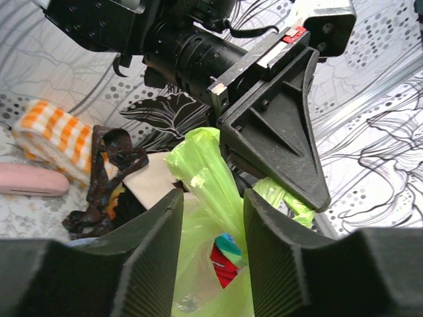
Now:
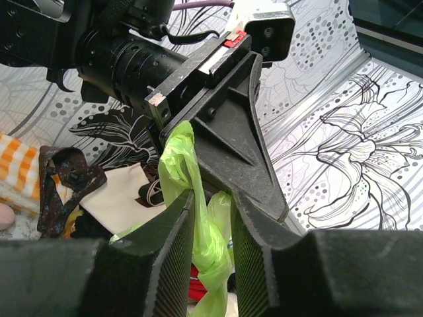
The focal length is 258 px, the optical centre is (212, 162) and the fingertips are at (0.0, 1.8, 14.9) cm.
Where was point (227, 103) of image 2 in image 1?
[280, 96]
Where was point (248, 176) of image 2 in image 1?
[294, 166]
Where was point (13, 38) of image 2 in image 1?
[97, 26]
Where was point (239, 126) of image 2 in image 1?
[290, 119]
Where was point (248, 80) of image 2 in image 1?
[302, 75]
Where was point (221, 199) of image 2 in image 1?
[267, 185]
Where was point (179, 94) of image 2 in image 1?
[236, 85]
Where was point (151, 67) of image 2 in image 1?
[212, 58]
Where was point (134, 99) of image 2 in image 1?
[193, 87]
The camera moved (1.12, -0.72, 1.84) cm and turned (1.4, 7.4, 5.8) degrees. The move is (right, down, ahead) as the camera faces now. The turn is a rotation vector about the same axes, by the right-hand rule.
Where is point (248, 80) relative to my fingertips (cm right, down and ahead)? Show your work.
Match in image 1: (302, 75)
Lens distortion: small, but the parallax is too slight for a reliable depth
Depth ≈ 18.7 cm
Right of the camera = (x − centre x) × depth ÷ focal length = (248 − 212) × 18.7 ÷ 258 = 2.6 cm
Down from the camera = (y − centre y) × depth ÷ focal length = (80 − 162) × 18.7 ÷ 258 = -5.9 cm
From the fingertips = (right, down, depth) − fingertips = (2.6, -5.9, 18.7) − (0.0, 1.8, 14.9) = (2.6, -7.7, 3.8) cm
Between the fingers? no
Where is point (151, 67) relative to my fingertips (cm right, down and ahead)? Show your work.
Match in image 1: (212, 58)
Lens distortion: small, but the parallax is too slight for a reliable depth
Depth ≈ 17.8 cm
Right of the camera = (x − centre x) × depth ÷ focal length = (151 − 212) × 17.8 ÷ 258 = -4.2 cm
Down from the camera = (y − centre y) × depth ÷ focal length = (67 − 162) × 17.8 ÷ 258 = -6.6 cm
From the fingertips = (right, down, depth) − fingertips = (-4.2, -6.6, 17.8) − (0.0, 1.8, 14.9) = (-4.2, -8.4, 2.9) cm
Between the fingers? no
